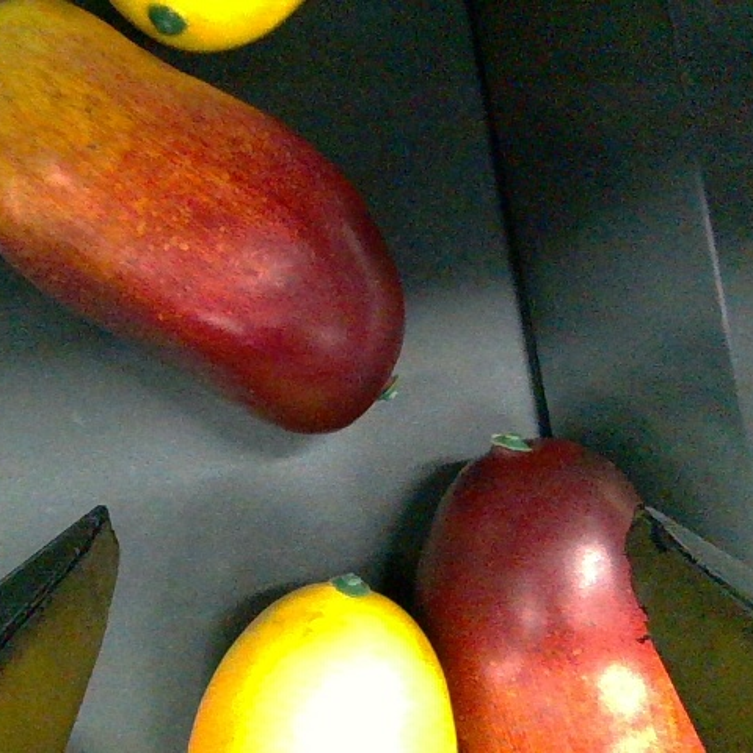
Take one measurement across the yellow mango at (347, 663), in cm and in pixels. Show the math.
True span ≈ 4.7 cm
Opposite edges: (220, 663), (438, 663)
Span in the image = 438 - 220 = 218 px
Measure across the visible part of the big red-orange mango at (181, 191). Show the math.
True span ≈ 5.4 cm
Opposite edges: (105, 324), (235, 99)
Span in the image = √((235 - 105)² + (324 - 99)²) = 260 px
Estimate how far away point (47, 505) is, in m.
0.160
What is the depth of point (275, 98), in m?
0.182
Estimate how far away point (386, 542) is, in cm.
17.5
